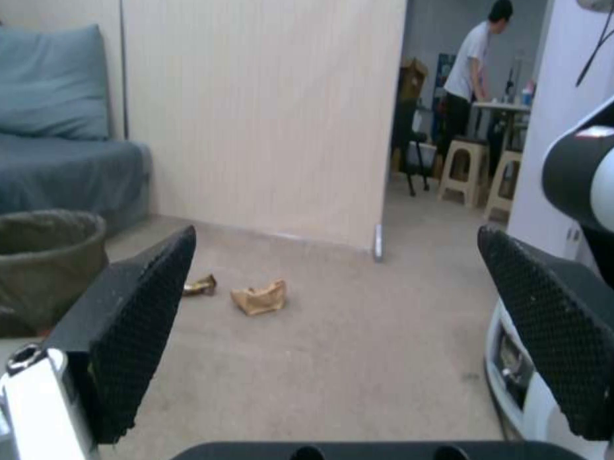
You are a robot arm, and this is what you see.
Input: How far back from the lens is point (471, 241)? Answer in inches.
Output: It's 81.5 in away.
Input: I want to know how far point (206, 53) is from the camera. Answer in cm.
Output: 154.3 cm, roughly.
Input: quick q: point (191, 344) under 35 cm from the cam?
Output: no
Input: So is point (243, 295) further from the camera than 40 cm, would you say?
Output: yes
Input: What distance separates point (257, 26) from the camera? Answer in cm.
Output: Roughly 150.0 cm from the viewpoint.
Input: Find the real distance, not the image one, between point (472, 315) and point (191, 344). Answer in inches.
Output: Approximately 38.8 in.
